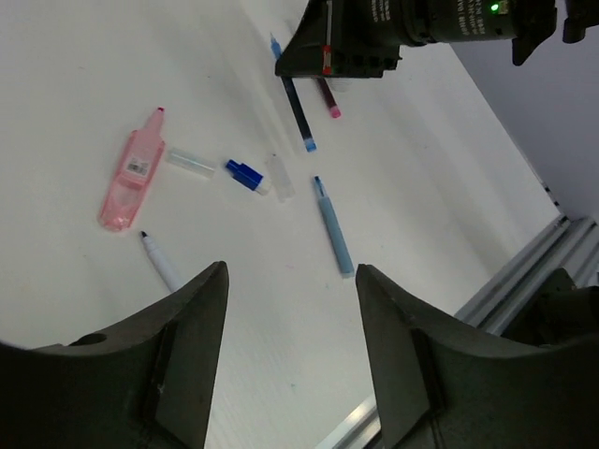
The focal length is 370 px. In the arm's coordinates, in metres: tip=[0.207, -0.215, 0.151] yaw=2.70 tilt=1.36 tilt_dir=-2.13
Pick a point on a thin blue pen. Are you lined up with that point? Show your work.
Thin blue pen: at (290, 88)
Where the gripper would land, going straight down: (205, 331)
Gap right in the picture: about 0.043 m
Gap up in the picture: about 0.226 m
Picture right, in the arm's axes = (cos(yaw), sin(yaw)) = (cos(2.70), sin(2.70)) = (-0.904, 0.427)
Picture up, in the arm's axes = (-sin(yaw), cos(yaw)) = (-0.427, -0.904)
Move = gap right * picture right + gap up * picture up = 0.043 * (-0.904, 0.427) + 0.226 * (-0.427, -0.904) = (-0.135, -0.186) m
Target = tip + move = (0.207, -0.215) + (-0.135, -0.186) = (0.072, -0.401) m
Distance to move = sqrt((-0.135)^2 + (-0.186)^2) = 0.230 m
Lined up (within 0.02 m)? 0.230 >= 0.02, so no
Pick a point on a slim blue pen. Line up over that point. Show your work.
Slim blue pen: at (343, 261)
Where the gripper would land, going straight down: (205, 331)
Gap right in the picture: about 0.118 m
Gap up in the picture: about 0.073 m
Picture right, in the arm's axes = (cos(yaw), sin(yaw)) = (cos(2.70), sin(2.70)) = (-0.904, 0.427)
Picture up, in the arm's axes = (-sin(yaw), cos(yaw)) = (-0.427, -0.904)
Move = gap right * picture right + gap up * picture up = 0.118 * (-0.904, 0.427) + 0.073 * (-0.427, -0.904) = (-0.138, -0.016) m
Target = tip + move = (0.207, -0.215) + (-0.138, -0.016) = (0.069, -0.231) m
Distance to move = sqrt((-0.138)^2 + (-0.016)^2) = 0.139 m
Lined up before the move (within 0.02 m)? 0.139 >= 0.02, so no
